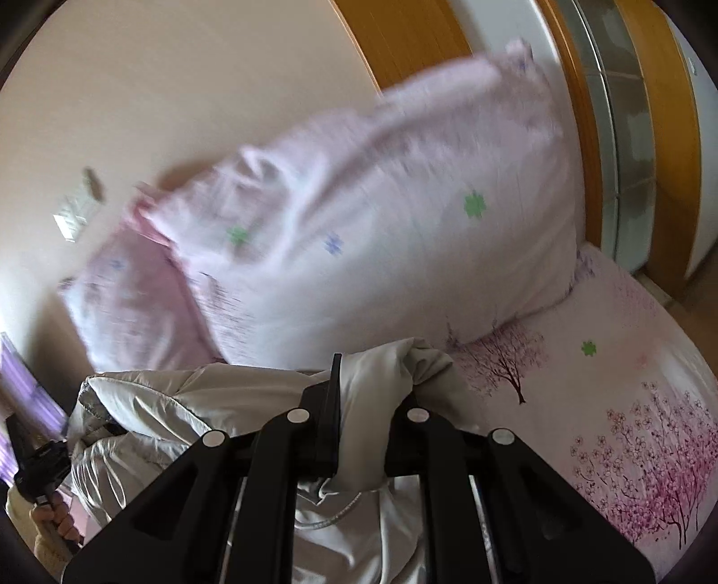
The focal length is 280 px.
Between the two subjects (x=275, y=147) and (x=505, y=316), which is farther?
(x=505, y=316)

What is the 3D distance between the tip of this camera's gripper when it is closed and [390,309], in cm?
14.8

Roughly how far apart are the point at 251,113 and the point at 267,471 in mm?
407

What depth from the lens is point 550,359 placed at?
0.853ft

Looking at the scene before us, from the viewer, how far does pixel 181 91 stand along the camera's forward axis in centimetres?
26.8

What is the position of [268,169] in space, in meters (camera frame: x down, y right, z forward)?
(-0.118, -0.086, 0.235)

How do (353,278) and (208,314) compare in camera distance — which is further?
(208,314)

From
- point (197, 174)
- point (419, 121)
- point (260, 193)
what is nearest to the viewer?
point (419, 121)

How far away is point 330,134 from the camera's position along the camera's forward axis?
0.687ft

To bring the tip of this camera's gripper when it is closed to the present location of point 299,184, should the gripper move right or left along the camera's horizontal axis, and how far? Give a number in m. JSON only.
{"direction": "left", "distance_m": 0.055}

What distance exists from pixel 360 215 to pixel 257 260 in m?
0.126

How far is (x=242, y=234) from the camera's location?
10.71 inches

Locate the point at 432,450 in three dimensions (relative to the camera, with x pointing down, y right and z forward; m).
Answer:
(0.040, 0.019, 0.062)

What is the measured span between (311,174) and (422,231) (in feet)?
0.361

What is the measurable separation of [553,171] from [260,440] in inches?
12.73

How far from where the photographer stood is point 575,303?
0.296 metres

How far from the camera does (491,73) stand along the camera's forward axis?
181 millimetres

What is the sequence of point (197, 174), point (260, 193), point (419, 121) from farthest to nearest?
point (197, 174) → point (260, 193) → point (419, 121)

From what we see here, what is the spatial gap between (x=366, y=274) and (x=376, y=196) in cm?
7.3

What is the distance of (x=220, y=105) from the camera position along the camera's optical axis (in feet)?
0.962

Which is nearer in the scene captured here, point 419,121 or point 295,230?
point 419,121

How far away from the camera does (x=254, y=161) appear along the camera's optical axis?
235mm

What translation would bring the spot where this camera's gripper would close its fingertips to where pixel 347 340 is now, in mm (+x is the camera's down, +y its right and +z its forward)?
(12, -13, 165)

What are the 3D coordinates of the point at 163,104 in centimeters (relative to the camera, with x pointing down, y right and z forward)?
(-29.1, -30.0, 27.0)

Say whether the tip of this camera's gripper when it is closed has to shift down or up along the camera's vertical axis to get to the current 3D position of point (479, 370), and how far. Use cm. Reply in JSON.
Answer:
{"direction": "down", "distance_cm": 5.3}

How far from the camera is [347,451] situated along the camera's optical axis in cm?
7.4

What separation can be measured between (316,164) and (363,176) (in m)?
0.043
